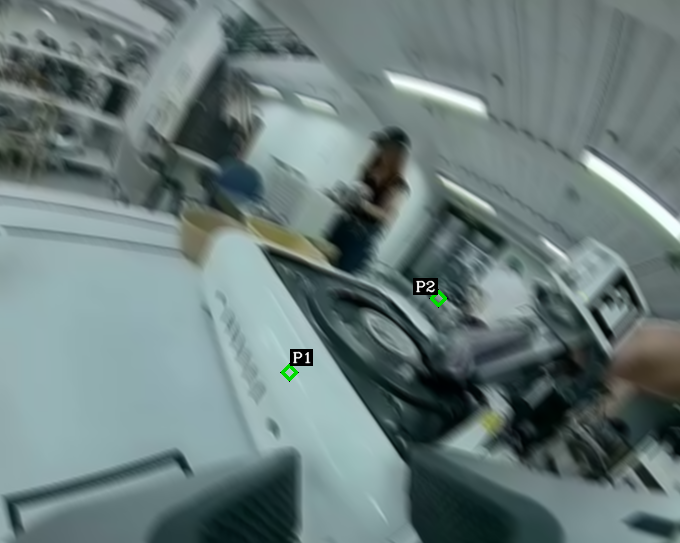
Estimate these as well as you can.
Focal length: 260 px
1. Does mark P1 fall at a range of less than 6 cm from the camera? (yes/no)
No.
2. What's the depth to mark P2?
Somewhere near 327.3 cm.
